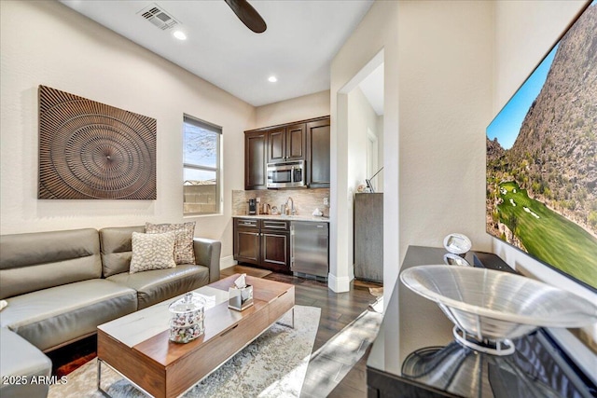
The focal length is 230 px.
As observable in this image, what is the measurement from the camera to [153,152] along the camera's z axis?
304 centimetres

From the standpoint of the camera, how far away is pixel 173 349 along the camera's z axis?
126 centimetres

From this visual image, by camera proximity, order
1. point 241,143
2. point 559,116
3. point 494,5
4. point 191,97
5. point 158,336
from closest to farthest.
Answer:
point 559,116, point 158,336, point 494,5, point 191,97, point 241,143

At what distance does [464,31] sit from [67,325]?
3.61 m

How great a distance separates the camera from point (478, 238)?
1745 mm

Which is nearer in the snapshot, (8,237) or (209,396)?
(209,396)

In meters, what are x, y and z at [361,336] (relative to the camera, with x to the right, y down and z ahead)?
(0.56, 1.22, 2.06)

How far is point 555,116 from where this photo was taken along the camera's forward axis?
798 millimetres

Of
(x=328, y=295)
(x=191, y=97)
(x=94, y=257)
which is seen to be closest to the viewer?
(x=94, y=257)

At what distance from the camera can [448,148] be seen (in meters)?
1.81

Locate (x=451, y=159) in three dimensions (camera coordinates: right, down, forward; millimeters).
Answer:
(1181, -303, 1809)

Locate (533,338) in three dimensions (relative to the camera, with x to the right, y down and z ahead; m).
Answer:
(0.66, 0.39, 0.65)

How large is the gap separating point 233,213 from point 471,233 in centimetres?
364

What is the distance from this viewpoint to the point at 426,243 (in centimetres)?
185

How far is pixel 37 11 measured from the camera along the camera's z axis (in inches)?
85.3

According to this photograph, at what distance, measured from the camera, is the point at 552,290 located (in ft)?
2.05

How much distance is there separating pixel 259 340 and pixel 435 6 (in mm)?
3091

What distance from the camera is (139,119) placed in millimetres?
2895

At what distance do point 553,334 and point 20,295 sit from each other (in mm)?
3174

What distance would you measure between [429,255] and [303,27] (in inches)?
105

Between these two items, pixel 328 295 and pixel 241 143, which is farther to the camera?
pixel 241 143

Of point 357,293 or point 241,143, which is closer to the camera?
point 357,293

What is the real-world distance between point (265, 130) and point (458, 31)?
317 cm
